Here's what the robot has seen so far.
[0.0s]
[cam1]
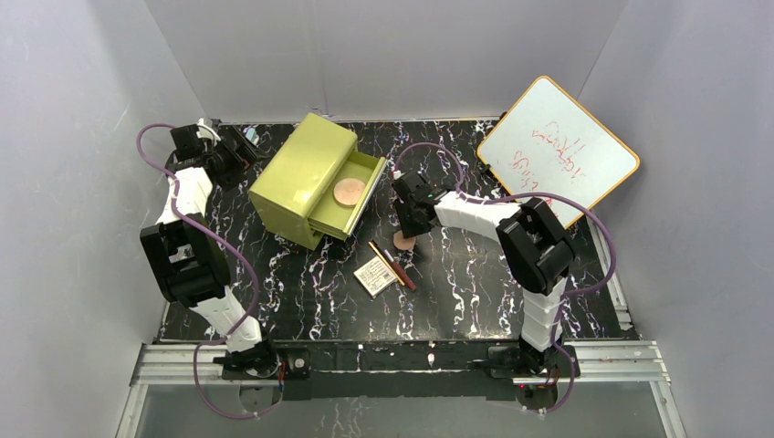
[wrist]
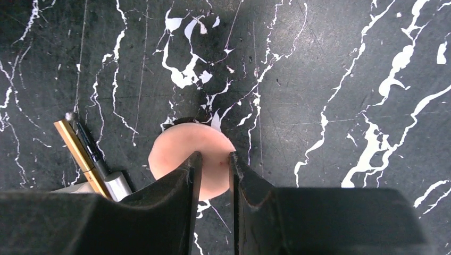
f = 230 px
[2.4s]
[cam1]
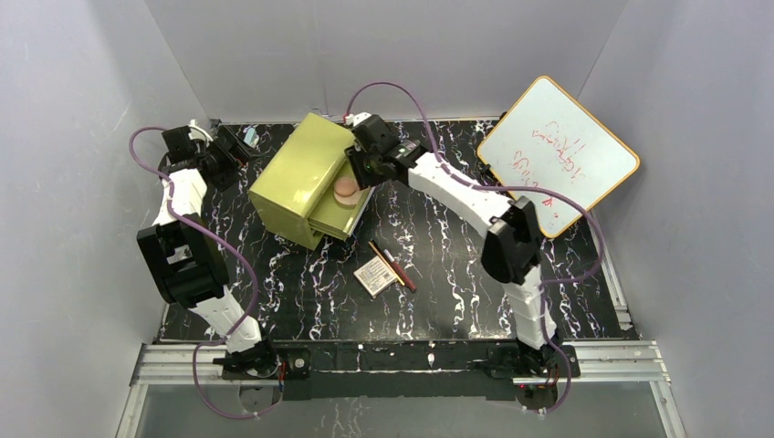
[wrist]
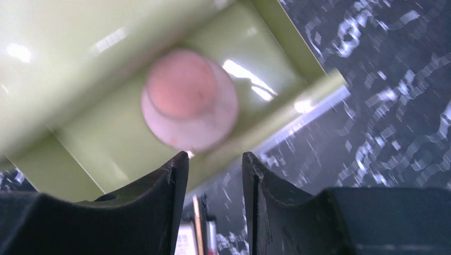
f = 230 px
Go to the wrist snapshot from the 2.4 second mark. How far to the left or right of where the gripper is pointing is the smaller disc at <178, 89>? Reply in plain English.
The left/right displacement of the smaller disc at <178, 89> relative to the tool tip is 3.1 cm left.
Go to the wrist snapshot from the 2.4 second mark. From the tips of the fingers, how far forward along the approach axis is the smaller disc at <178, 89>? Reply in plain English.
Counting only the direction the gripper points, the smaller disc at <178, 89> is ahead of the jaw tips by 6.7 cm.
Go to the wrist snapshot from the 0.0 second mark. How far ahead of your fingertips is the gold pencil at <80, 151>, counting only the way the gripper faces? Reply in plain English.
Projected onto the approach axis, the distance from the fingertips to the gold pencil at <80, 151> comes to 1.0 cm.
